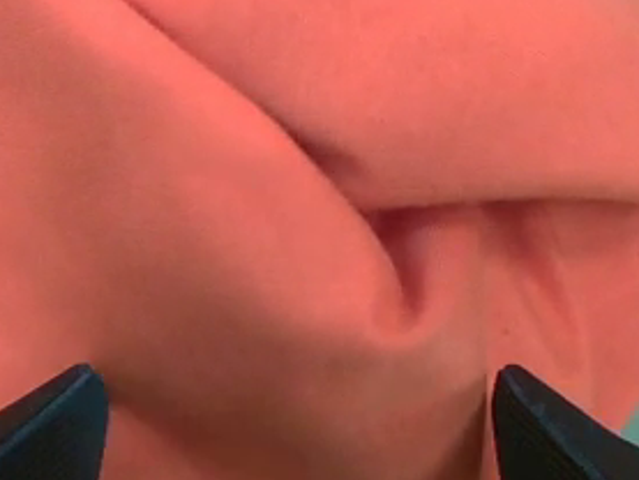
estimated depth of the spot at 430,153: 0.130 m
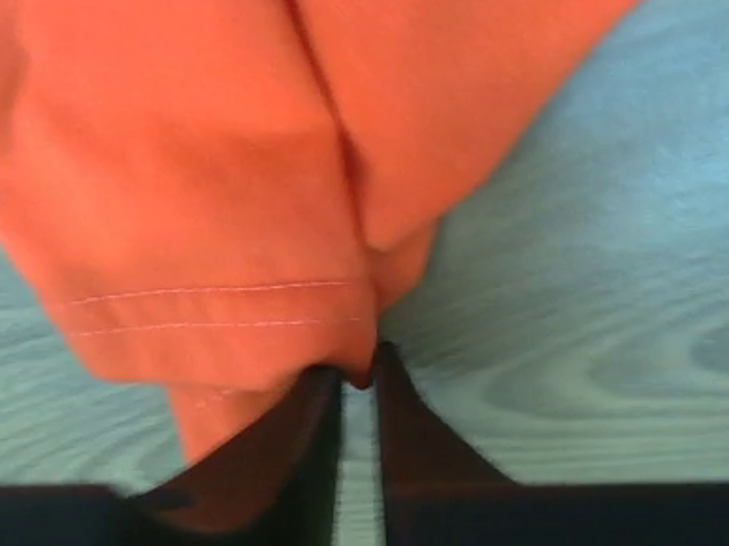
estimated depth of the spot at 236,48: 0.124 m
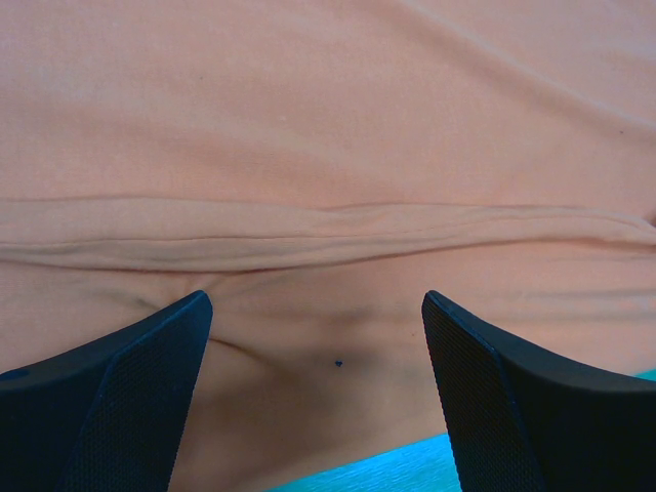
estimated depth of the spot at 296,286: 0.168 m
